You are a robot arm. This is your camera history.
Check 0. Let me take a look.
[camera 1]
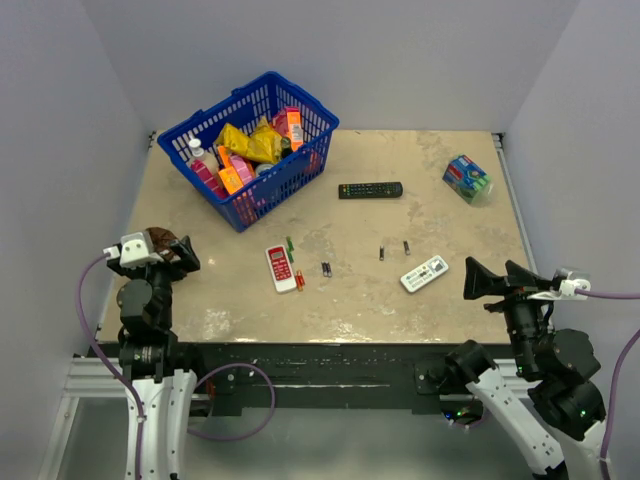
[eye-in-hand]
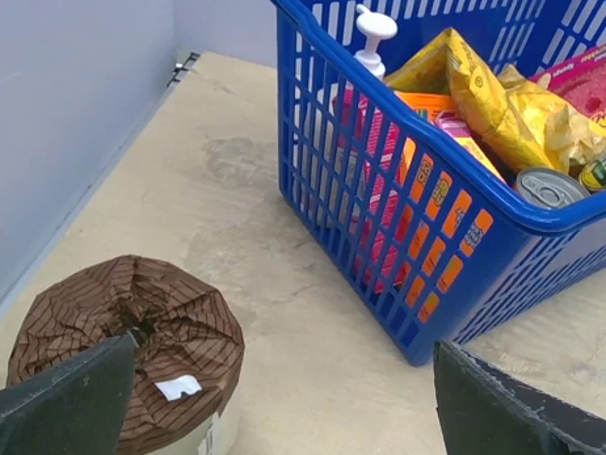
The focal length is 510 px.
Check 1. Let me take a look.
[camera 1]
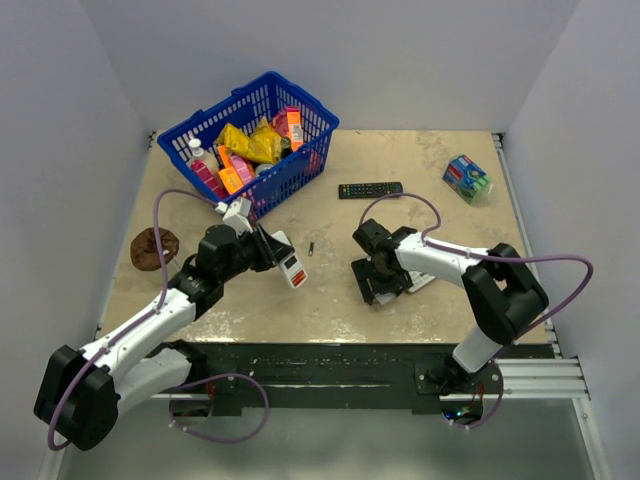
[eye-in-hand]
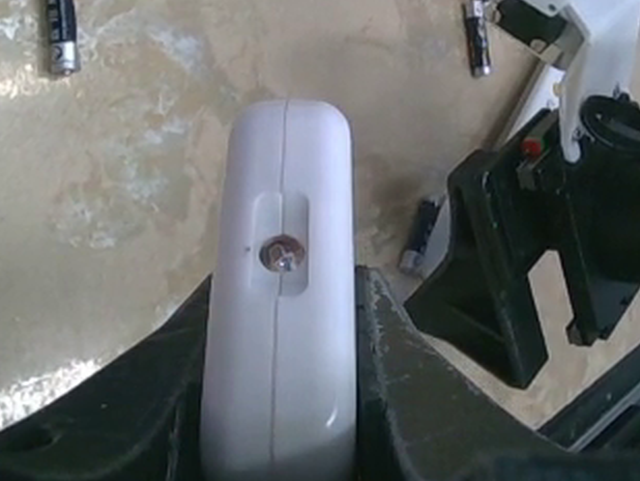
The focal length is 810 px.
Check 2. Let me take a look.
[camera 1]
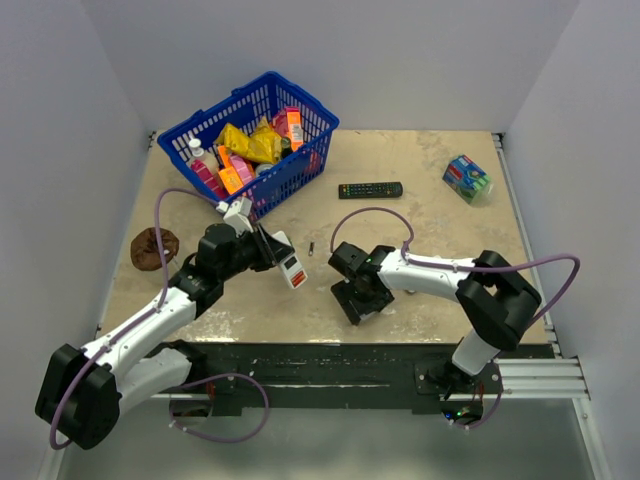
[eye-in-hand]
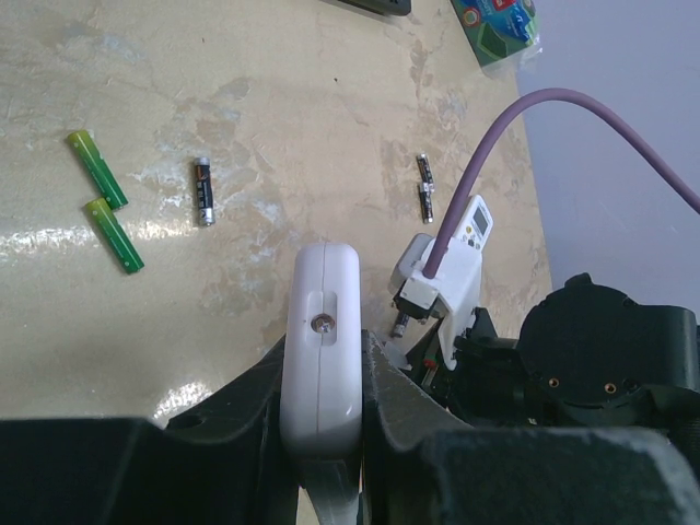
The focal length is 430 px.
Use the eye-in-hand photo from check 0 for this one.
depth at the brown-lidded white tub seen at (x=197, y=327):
10 in.
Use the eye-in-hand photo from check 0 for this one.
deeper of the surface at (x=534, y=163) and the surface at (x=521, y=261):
The surface at (x=534, y=163).
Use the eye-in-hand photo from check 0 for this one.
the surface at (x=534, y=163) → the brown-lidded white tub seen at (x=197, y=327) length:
13 in.
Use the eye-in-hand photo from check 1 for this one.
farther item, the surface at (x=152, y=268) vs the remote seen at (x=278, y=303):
The surface at (x=152, y=268).
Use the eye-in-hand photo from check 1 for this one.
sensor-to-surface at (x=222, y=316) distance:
4 in.
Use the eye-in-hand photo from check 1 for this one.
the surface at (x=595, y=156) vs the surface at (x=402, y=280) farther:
The surface at (x=402, y=280).
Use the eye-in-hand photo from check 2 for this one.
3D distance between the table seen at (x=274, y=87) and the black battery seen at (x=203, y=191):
4 in.
